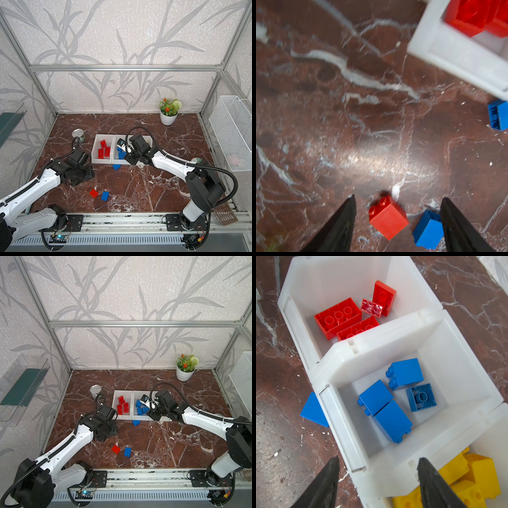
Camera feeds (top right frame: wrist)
**Question:** The stray blue brick seen at 506,115: left or right of the hand?
**Answer:** Right.

**Question:** fingers to the red brick seen at 388,217 how far
**Answer:** About 8.6 cm.

**Question:** Ignoring left-right and up-down, how far ahead of the fingers along the tool axis is the stray blue brick seen at 506,115?
**Answer:** About 9.3 cm.

**Question:** To have my jaws aim straight at the stray blue brick seen at 506,115, which way in my camera view: up or down?
**Answer:** Up.

